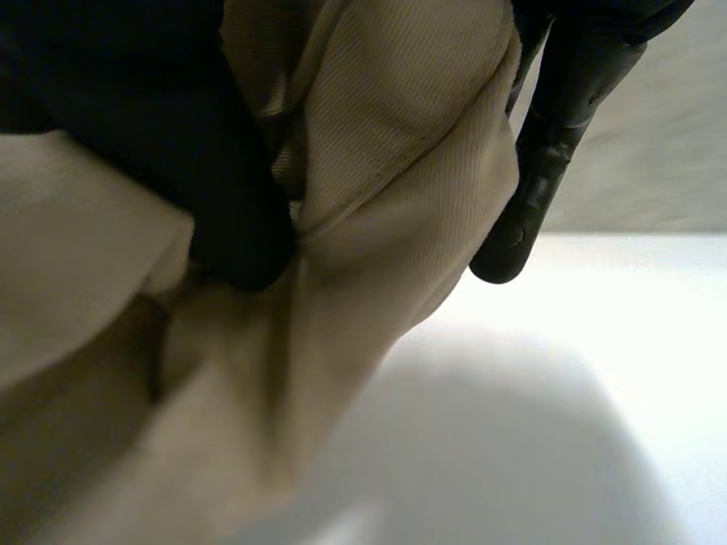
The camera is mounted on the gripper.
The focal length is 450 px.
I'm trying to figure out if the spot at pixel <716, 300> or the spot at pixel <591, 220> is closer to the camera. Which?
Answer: the spot at pixel <716, 300>
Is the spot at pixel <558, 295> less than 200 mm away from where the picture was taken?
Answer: no
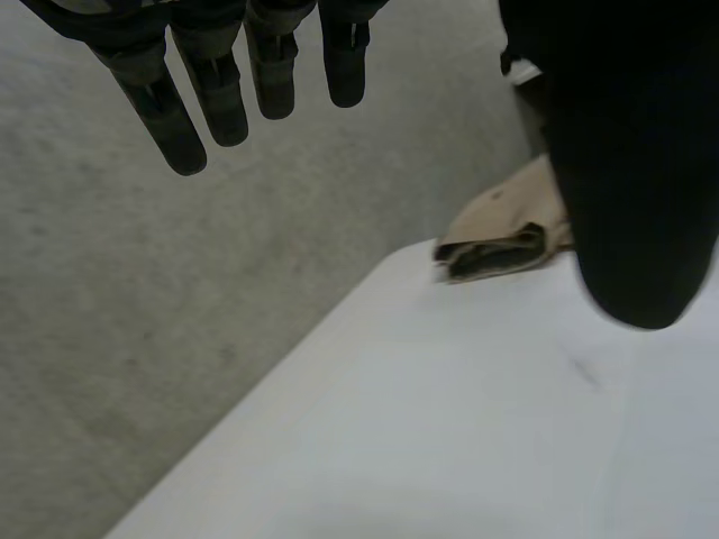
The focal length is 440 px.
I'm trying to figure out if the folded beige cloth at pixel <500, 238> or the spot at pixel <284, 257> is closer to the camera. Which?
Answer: the folded beige cloth at pixel <500, 238>
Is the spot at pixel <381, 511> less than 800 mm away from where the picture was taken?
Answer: yes
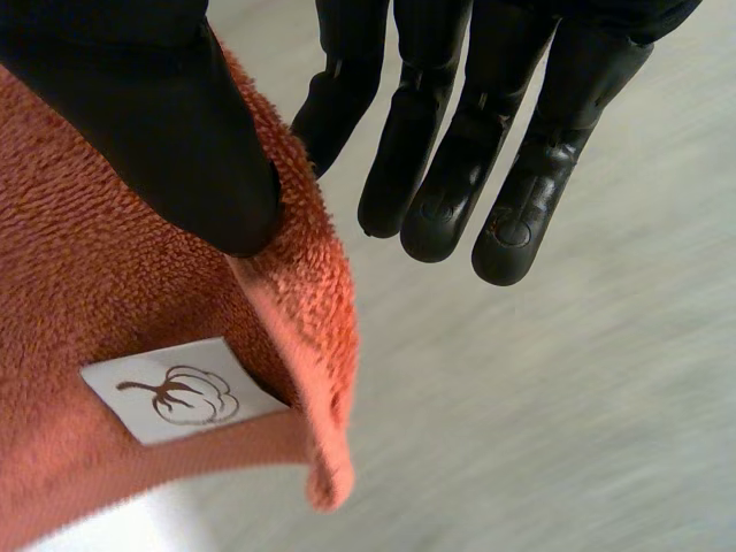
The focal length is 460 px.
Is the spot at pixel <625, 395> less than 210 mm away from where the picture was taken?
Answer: no
